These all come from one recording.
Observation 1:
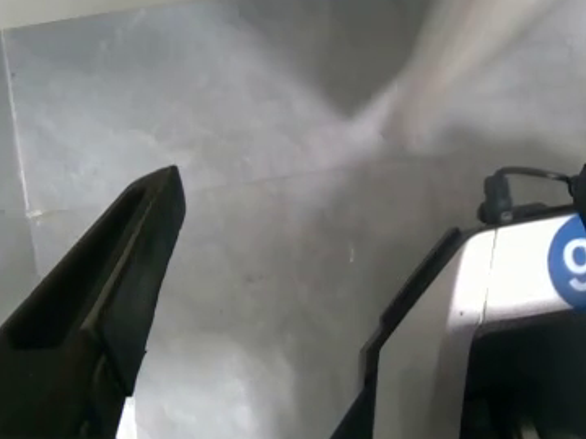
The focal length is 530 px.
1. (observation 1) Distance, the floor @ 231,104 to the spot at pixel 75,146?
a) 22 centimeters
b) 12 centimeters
a)
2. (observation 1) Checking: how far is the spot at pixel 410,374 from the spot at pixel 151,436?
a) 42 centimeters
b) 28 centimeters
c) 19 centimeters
a)
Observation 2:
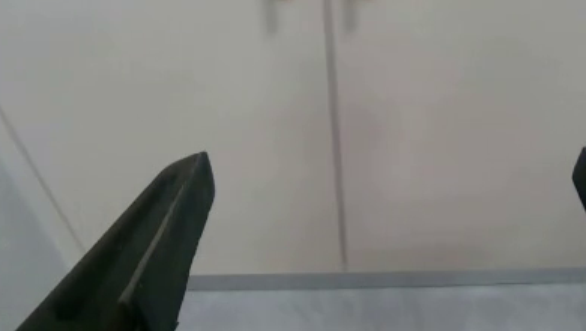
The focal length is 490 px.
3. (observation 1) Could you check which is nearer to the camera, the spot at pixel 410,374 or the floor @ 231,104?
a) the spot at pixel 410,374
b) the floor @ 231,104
a)
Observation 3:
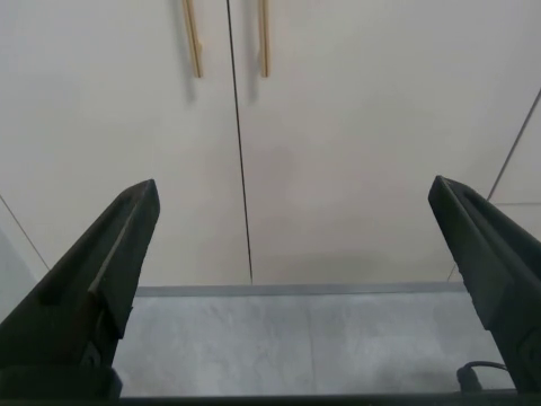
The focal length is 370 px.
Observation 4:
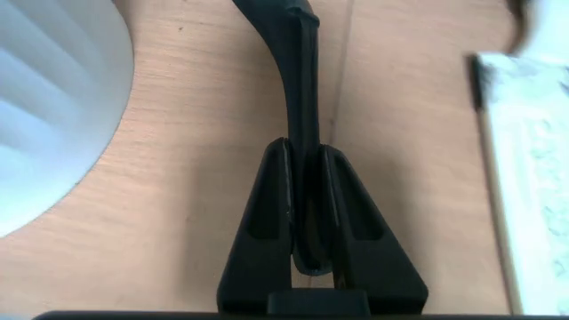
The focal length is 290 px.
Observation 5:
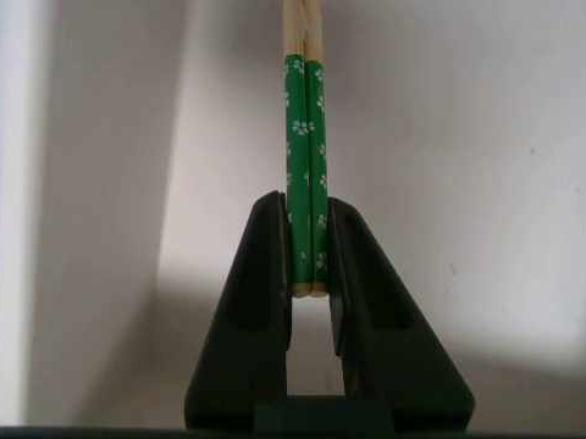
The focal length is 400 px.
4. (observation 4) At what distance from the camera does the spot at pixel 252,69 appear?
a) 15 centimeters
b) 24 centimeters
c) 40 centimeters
a)
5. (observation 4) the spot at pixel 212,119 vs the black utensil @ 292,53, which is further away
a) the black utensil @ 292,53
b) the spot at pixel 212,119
b)
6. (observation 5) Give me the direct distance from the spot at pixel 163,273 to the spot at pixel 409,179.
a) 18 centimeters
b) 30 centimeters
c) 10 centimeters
a)
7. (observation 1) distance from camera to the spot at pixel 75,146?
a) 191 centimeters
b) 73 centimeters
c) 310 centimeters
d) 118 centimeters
b)
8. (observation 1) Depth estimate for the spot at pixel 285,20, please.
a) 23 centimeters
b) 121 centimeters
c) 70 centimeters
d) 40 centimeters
c)
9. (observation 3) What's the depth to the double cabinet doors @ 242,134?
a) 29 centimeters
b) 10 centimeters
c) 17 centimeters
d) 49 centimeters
d)
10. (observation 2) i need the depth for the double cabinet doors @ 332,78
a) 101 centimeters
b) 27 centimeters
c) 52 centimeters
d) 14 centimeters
c)
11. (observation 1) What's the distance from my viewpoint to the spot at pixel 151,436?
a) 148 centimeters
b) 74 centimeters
b)
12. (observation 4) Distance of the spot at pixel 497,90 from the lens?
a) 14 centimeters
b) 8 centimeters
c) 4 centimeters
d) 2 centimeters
a)
